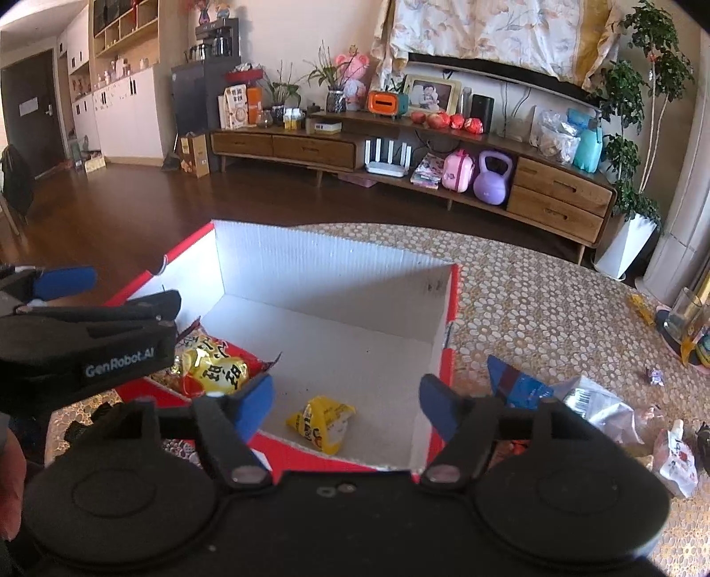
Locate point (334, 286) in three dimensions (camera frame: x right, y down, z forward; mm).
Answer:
(-14, -17, 357)

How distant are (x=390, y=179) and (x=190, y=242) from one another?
61.73 inches

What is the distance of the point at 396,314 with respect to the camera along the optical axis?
35.3cm

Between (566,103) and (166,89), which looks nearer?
(566,103)

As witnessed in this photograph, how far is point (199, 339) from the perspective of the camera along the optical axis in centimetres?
27.5

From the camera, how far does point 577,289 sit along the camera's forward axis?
0.46m

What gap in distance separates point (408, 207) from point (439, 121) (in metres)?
0.52

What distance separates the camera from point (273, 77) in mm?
1940

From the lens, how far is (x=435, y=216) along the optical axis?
1705 mm

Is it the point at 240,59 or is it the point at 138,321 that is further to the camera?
the point at 240,59

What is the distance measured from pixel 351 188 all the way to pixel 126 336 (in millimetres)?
1966

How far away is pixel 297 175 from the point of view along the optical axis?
2.12 metres

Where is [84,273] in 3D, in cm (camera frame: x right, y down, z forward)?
(-16.2, -1.8, 15.5)

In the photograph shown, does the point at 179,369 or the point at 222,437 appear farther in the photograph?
the point at 179,369

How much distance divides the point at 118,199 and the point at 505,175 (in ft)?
8.71

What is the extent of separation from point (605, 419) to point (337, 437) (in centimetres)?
27.7

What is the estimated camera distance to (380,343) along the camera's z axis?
0.36 m

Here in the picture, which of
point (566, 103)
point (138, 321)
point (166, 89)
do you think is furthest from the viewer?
point (166, 89)

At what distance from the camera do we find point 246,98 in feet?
6.32

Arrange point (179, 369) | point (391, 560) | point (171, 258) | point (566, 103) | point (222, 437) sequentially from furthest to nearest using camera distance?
point (566, 103), point (171, 258), point (179, 369), point (222, 437), point (391, 560)

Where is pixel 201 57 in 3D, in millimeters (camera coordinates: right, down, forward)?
(-1142, -1910, 1865)

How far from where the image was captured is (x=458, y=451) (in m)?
0.07

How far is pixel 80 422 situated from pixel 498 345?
0.48 m
